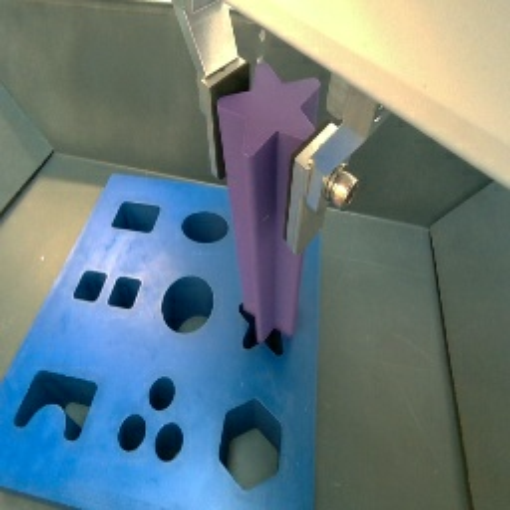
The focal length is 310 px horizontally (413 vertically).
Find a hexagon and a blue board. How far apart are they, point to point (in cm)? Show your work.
Hexagon: at (250, 437), depth ≈ 25.1 cm
Blue board: at (136, 383), depth ≈ 22.6 cm
Difference in the image plane ≈ 9.2 cm
Depth difference = 25.1 - 22.6 = 2.5 cm
Straight-line distance = √(difference in the image plane² + depth difference²) = √(9.2² + 2.5²) = 9.5 cm
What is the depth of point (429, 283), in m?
0.326
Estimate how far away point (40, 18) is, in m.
0.362
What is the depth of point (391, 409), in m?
0.264
